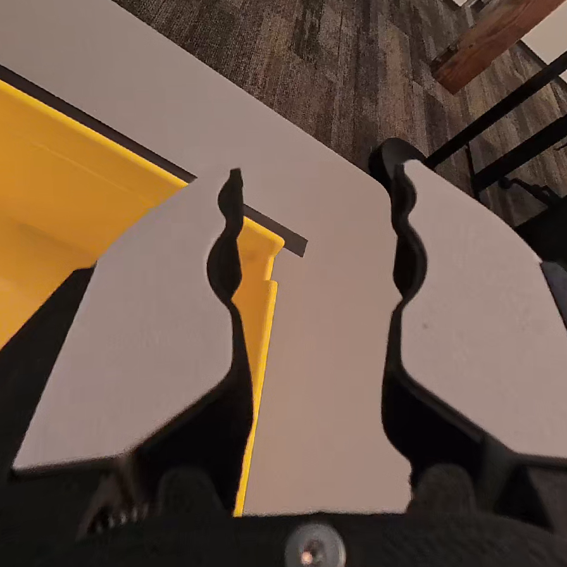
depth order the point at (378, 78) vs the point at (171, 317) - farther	The point at (378, 78).
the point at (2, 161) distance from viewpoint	31.2 centimeters.
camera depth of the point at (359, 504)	43.8 centimeters.
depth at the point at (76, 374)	7.9 centimeters.
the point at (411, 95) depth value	249.6 centimeters.
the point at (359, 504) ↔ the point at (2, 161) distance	36.0 centimeters.
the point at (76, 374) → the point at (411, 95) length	271.7 centimeters.
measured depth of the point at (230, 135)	51.3 centimeters.
